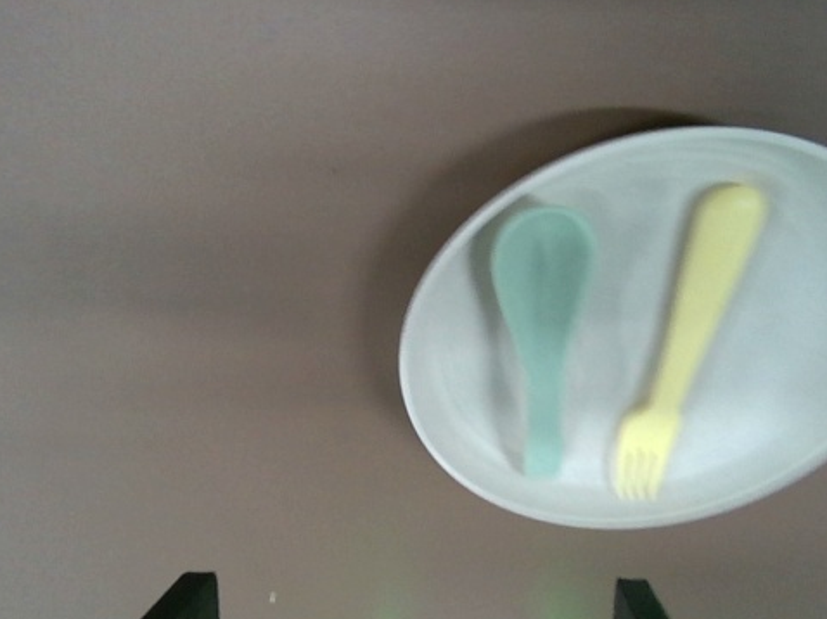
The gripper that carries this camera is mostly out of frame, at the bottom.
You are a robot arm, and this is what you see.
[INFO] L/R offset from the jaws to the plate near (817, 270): right by 5.9 inches
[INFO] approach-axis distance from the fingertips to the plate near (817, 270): 4.2 inches
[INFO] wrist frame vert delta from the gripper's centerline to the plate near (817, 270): up by 3.5 inches
